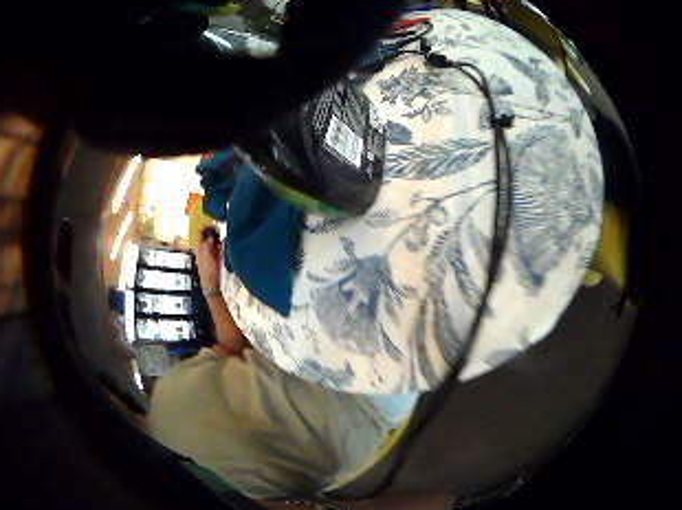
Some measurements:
- distance from camera to the spot at pixel (273, 282)? Report lengths in inches. Use a full sentence.
- From where the picture was taken, the spot at pixel (273, 282) is about 7.1 in away.
- Of the spot at pixel (408, 357) and the spot at pixel (487, 229), which has the smaller depth? Use a full sentence.
- Between the spot at pixel (408, 357) and the spot at pixel (487, 229), the one closer to the camera is the spot at pixel (487, 229).
- Now find how far the spot at pixel (284, 218) is from the spot at pixel (491, 291). Report lengths in inches. Use a full sentence.
- The distance separating the spot at pixel (491, 291) and the spot at pixel (284, 218) is roughly 7.3 in.
- What's the distance to the spot at pixel (491, 291) from the camera position? Report lengths in inches. Use a full sentence.
- The spot at pixel (491, 291) appears at a camera distance of 3.1 in.
- The spot at pixel (284, 218): less than 3 in from camera? Answer yes or no.
- No
